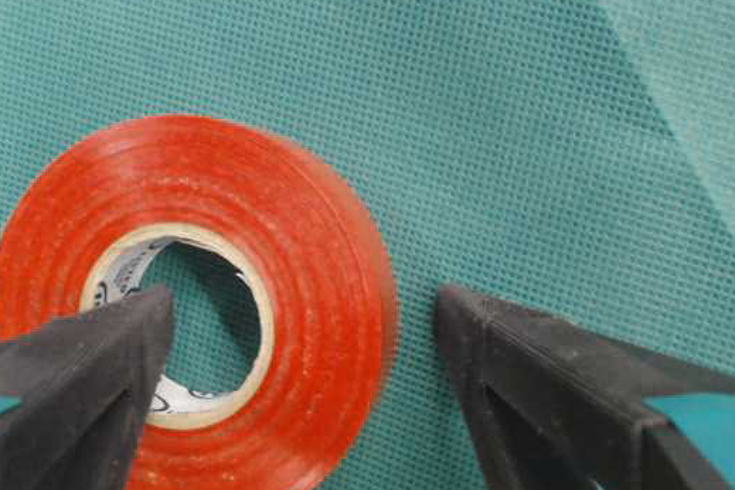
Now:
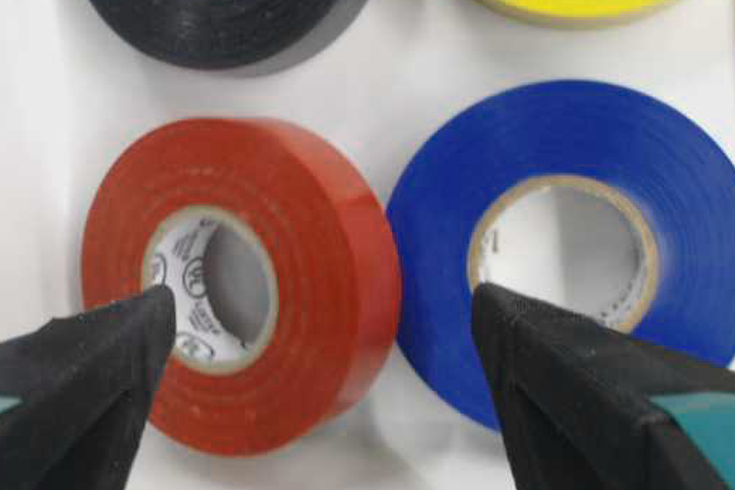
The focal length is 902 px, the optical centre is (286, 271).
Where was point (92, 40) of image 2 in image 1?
out of view
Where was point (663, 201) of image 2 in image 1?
out of view
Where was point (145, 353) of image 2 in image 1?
on the gripper
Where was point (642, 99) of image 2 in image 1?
out of view
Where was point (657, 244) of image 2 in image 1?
out of view
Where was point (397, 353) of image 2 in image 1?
out of view
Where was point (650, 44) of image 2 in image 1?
out of view
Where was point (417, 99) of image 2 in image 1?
out of view
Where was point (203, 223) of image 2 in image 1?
moved
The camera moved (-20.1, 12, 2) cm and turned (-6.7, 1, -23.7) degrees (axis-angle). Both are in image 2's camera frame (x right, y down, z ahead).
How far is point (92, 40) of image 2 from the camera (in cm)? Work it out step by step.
Match in image 1: out of view, so can't triangulate
Depth ≈ 22.3 cm
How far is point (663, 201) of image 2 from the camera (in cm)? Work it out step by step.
Match in image 1: out of view, so can't triangulate
Depth ≈ 17.4 cm
